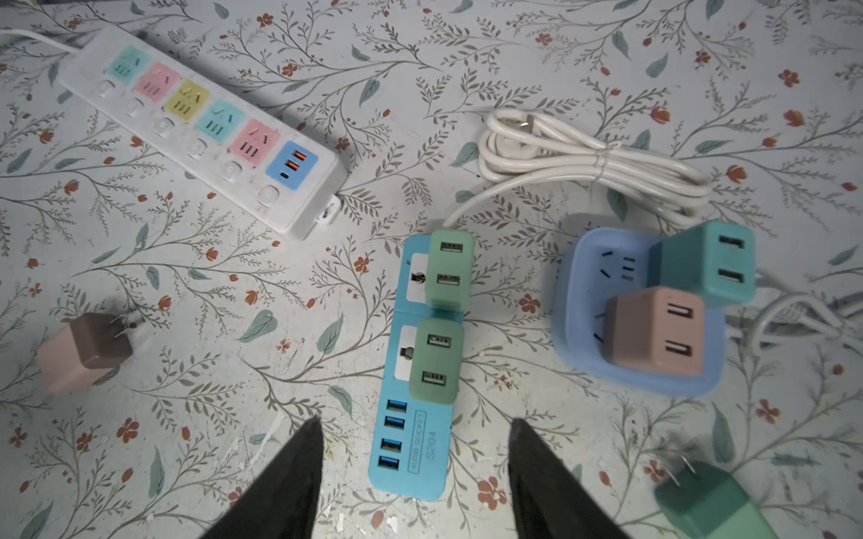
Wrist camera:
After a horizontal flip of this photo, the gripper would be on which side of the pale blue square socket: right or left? right
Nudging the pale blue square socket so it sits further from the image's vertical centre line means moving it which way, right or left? right
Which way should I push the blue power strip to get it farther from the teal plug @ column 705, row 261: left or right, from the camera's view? left
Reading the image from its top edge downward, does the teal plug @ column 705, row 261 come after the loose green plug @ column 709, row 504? no
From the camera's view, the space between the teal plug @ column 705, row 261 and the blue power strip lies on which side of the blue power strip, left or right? right
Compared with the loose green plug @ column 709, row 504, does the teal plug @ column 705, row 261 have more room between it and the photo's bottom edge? yes
